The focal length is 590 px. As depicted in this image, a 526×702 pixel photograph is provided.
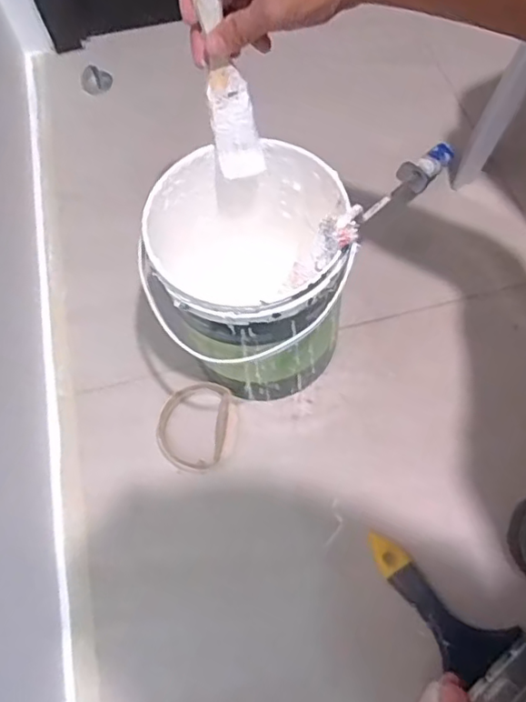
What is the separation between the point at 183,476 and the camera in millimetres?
604

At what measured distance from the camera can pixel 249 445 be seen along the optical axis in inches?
24.11

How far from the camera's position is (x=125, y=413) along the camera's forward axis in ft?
2.099

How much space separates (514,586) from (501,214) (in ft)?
1.388

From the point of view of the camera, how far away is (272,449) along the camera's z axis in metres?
0.612

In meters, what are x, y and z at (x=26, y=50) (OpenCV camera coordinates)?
(-0.355, -0.454, 0.878)

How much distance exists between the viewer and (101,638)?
556 millimetres

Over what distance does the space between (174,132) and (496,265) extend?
0.469m

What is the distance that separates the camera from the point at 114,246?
2.429 feet

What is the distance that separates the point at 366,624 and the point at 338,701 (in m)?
0.064

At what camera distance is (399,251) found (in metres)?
0.695

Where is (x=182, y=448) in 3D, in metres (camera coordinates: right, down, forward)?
(-0.080, 0.095, 0.608)

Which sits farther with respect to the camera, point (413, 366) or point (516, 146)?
point (516, 146)

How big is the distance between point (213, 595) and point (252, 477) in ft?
0.361

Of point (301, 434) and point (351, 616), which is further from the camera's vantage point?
point (301, 434)

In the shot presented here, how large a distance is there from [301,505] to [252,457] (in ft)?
0.219

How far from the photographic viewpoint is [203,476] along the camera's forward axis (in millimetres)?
602

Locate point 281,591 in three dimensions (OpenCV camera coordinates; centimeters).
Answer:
(1.8, 22.2, 57.2)

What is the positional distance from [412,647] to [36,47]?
92.3cm

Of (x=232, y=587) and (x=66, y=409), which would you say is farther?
(x=66, y=409)

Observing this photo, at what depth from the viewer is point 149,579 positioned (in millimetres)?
577

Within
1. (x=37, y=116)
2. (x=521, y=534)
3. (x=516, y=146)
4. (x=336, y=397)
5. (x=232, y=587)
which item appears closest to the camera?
(x=521, y=534)

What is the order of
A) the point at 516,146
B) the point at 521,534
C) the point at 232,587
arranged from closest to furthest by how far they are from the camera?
1. the point at 521,534
2. the point at 232,587
3. the point at 516,146
